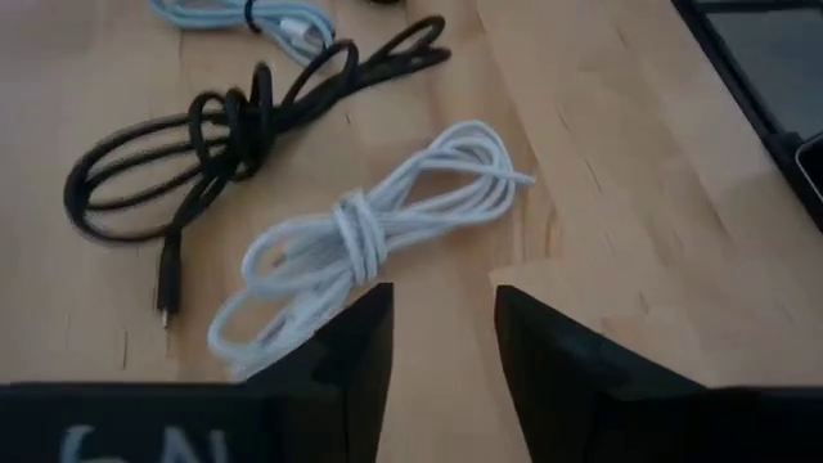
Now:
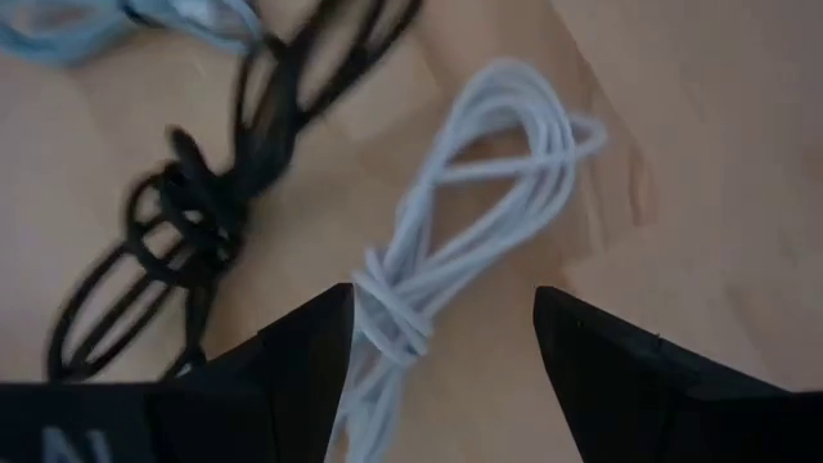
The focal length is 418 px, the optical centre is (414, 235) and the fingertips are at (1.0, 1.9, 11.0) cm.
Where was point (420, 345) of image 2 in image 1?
[374, 267]
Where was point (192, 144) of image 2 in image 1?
[269, 77]
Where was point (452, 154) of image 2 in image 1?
[435, 154]
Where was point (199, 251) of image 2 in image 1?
[231, 154]
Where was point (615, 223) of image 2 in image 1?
[532, 251]
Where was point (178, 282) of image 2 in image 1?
[204, 167]
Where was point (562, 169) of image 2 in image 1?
[508, 184]
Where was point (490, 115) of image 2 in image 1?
[460, 149]
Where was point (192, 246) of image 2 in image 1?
[229, 147]
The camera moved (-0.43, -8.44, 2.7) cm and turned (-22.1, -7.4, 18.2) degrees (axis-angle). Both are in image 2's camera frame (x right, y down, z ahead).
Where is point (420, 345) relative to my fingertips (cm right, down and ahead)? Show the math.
Match in image 1: (374, 267)
Lens distortion: small
Corrected for the turn = (374, 267) rotated by (22.1, 7.4, -18.2) degrees = (413, 107)
Shift in y = 107 − 345 = -238 px
Pixels from centre = 107 − 235 = -128 px
Depth = (focal length × move down − pixels from centre × move ahead) / shift = (418 × (-8.44) − (-128) × 2.7) / (-238) = (-3527.92 − (-345.6)) / (-238) = -3182.32 / (-238) = 13.4 cm
Right of the camera = (x − centre x) × depth / focal length = (420 − 414) × 13.4 / 418 = 0.2 cm
Down from the camera = (y − centre y) × depth / focal length = (345 − 235) × 13.4 / 418 = 3.5 cm
Offset = (right, down, depth) − fingertips = (0.2, 3.5, 13.4) − (1.0, 1.9, 11.0) = (-0.8, 1.6, 2.4) cm
Between the fingers? no
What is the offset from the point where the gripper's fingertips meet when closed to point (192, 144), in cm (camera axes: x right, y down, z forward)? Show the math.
Match in image 1: (269, 77)
Lens distortion: small
Corrected for the turn = (269, 77) rotated by (22.1, 7.4, -18.2) degrees = (224, -71)
Shift in y = -71 − 144 = -215 px
Pixels from centre = -71 − 235 = -306 px
Depth = (focal length × move down − pixels from centre × move ahead) / shift = (418 × (-8.44) − (-306) × 2.7) / (-215) = (-3527.92 − (-826.2)) / (-215) = -2701.72 / (-215) = 12.6 cm
Right of the camera = (x − centre x) × depth / focal length = (192 − 414) × 12.6 / 418 = -6.7 cm
Down from the camera = (y − centre y) × depth / focal length = (144 − 235) × 12.6 / 418 = -2.7 cm
Offset = (right, down, depth) − fingertips = (-6.7, -2.7, 12.6) − (1.0, 1.9, 11.0) = (-7.7, -4.6, 1.6) cm
Between the fingers? no
